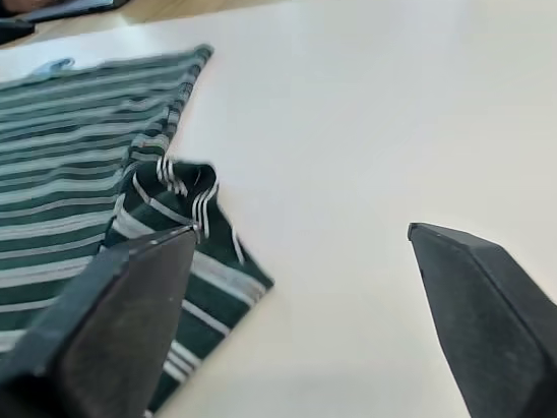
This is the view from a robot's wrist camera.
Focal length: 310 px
What's the distance to the spot at pixel <5, 234> from the camera position? Answer: 207 mm.
Looking at this photo, is the spot at pixel <51, 205> or the spot at pixel <444, 276> farther from where the picture was taken? Answer: The spot at pixel <51, 205>.
From where this photo was taken, how far away is the spot at pixel <65, 178>? Answer: 235 mm.
The spot at pixel <100, 151> and the spot at pixel <199, 49>: how much farther off is the second one? Answer: 109 mm.
From the camera, how far is the spot at pixel <17, 249>? Answer: 195 mm.
